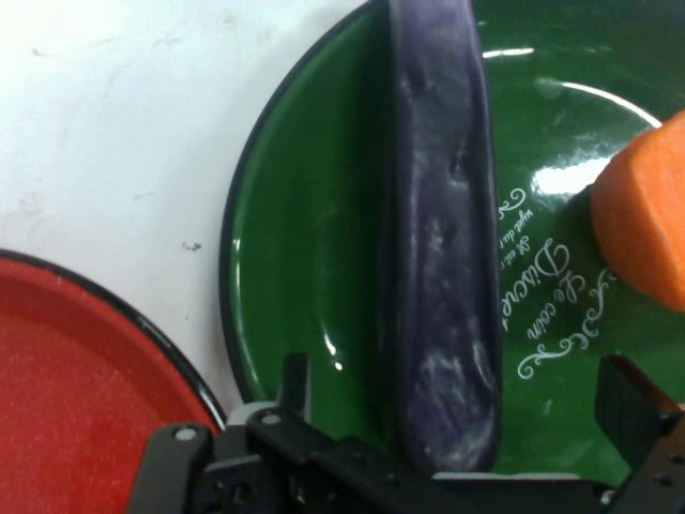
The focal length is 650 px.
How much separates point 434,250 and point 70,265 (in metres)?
0.140

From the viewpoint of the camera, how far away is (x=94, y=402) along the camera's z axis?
0.232 meters

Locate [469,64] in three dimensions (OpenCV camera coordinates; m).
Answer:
(0.039, -0.059, 0.201)

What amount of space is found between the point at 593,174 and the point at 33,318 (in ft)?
0.670

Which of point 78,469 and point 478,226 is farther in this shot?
point 78,469

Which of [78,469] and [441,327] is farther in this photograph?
[78,469]

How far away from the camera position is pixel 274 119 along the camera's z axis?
223 millimetres

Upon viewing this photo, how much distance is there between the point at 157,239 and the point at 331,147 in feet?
0.243

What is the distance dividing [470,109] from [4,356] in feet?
0.602

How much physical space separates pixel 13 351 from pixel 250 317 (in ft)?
0.295

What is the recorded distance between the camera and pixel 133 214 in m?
0.246

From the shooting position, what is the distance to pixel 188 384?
0.210 meters

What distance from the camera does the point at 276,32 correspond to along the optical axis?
25.3 cm

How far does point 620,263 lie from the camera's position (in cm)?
21.5

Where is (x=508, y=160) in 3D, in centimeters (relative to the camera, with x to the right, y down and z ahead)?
(6.0, -3.5, 23.5)

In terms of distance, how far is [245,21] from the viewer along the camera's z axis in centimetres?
25.5

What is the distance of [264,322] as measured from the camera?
221 millimetres

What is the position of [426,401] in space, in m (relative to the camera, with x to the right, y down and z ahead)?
(0.024, 0.043, 0.190)

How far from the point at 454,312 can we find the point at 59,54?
18.6cm

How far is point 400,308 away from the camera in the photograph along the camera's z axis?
19.5 cm

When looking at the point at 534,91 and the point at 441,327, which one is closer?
the point at 441,327
